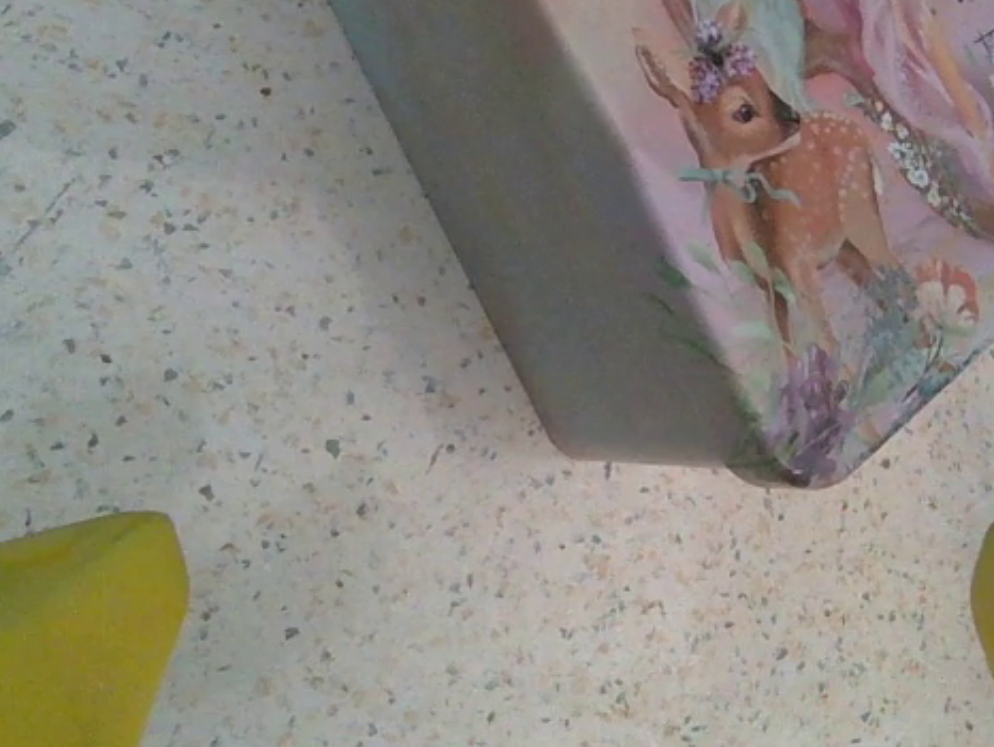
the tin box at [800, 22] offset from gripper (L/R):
4.4 cm to the right
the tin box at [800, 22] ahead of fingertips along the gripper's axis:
10.1 cm
